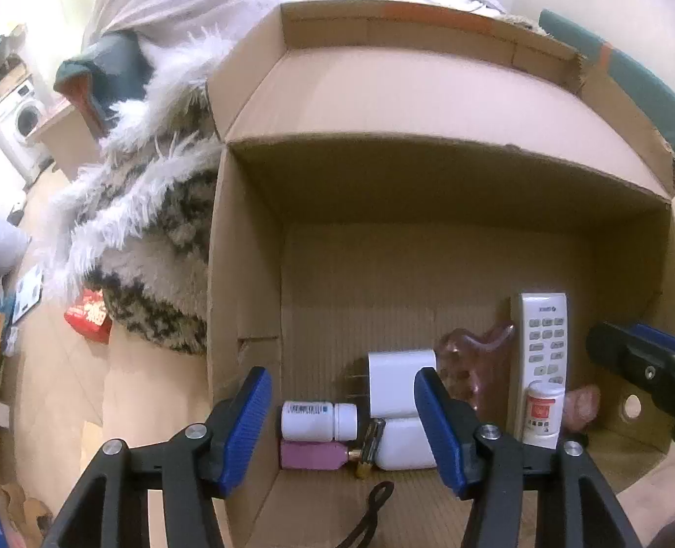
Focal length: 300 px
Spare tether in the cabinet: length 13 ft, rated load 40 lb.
> Work out how far the white charger at pixel (396, 380) is from the camera's viewpoint. Roughly is fine.
around 17 cm
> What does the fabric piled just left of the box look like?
It's shaggy and fluffy, whitish with mottled dark patches lower down.
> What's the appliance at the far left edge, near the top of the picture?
a white washing machine
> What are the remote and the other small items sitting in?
They're inside an open cardboard box.
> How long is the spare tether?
13 ft
> In this photo, does the spot at (154, 474) lie less than 3.1 cm from the point the shot was taken from? Return a boolean.
false
